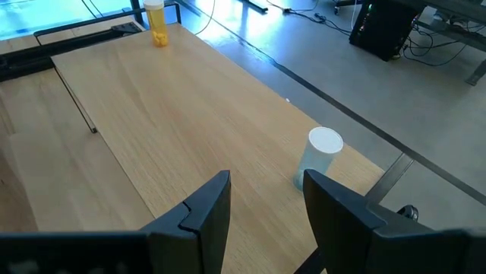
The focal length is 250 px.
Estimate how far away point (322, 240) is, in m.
0.086
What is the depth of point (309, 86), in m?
2.012
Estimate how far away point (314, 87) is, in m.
2.002
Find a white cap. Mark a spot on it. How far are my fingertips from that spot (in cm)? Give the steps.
Where the fingertips would meet: at (271, 179), depth: about 10.9 cm
White cap: at (324, 138), depth: about 18.4 cm
Ahead = object depth - fingertip depth = 18.4 - 10.9 = 7.5 cm
Right of the fingertips: about 4.7 cm
Down from the fingertips: about -1.8 cm
Total distance = sqrt(ahead^2 + right^2 + down^2) = sqrt(7.5^2 + 4.7^2 + (-1.8)^2) = 9.0 cm
